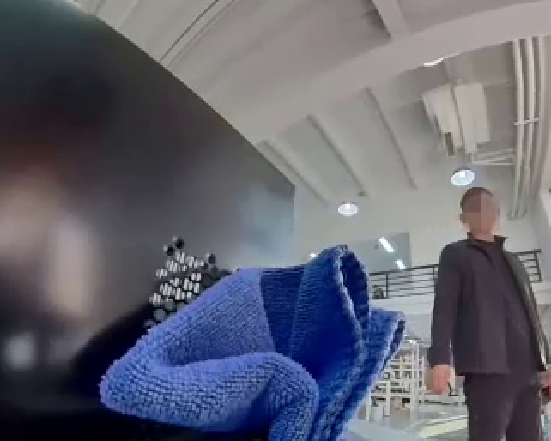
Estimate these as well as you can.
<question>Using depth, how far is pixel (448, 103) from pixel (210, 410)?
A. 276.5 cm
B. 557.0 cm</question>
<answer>B</answer>
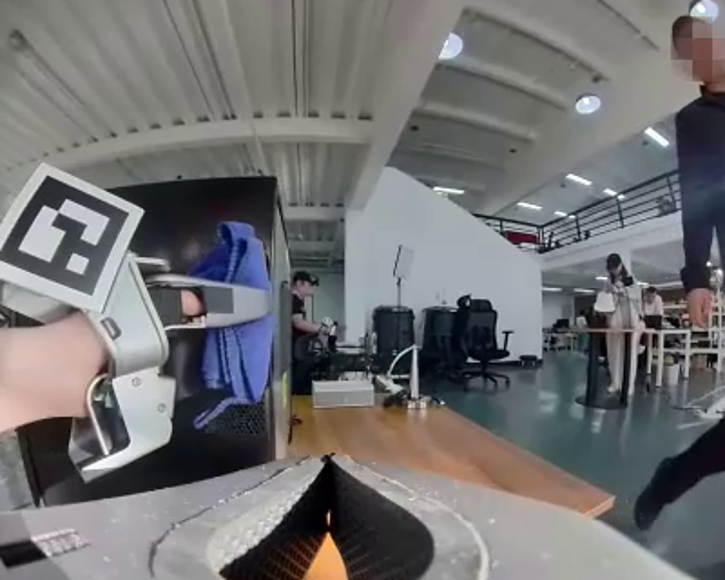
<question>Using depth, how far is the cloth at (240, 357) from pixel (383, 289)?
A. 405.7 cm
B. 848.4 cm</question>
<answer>A</answer>
